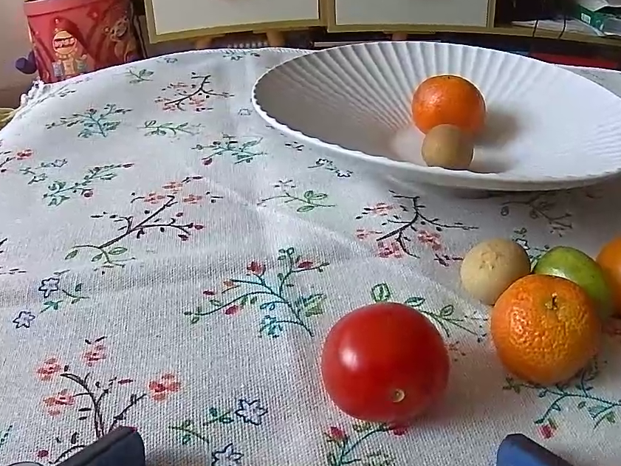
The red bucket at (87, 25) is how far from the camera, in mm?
The red bucket at (87, 25) sits about 1008 mm away.
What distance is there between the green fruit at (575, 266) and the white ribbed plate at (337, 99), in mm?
I'd say 180 mm.
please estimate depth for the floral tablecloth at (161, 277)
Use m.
I'd estimate 0.211 m.
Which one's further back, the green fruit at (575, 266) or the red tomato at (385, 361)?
Farther: the green fruit
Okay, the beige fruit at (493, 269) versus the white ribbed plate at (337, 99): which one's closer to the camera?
The closer one is the beige fruit.
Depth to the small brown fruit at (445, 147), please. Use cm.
25.3 cm or so.
